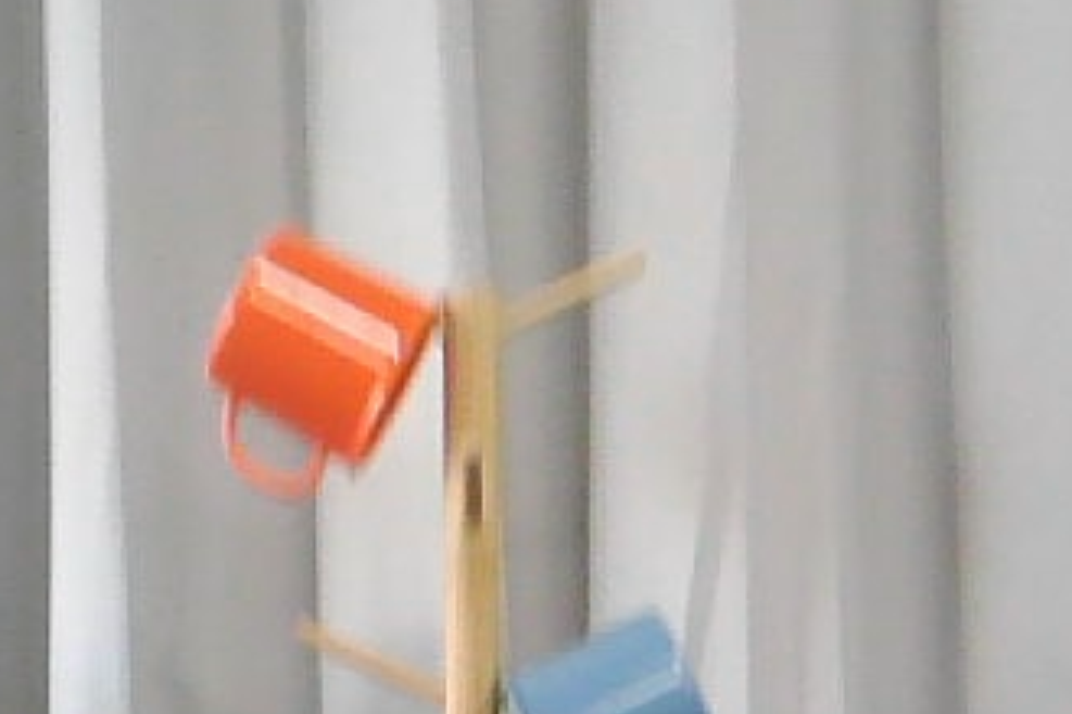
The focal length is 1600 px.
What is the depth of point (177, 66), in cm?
76.4
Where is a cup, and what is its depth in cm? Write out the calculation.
Pixel: (317, 337)
Edges: (216, 328), (388, 414)
Apparent size = √((388 - 216)² + (414 - 328)²) = 192 px
Physical size ≈ 7.0 cm
Depth = focal length · physical size / apparent size = 1600 · 7.0 / 192 = 58.3 cm
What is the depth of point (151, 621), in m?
0.775
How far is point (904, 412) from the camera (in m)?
0.767
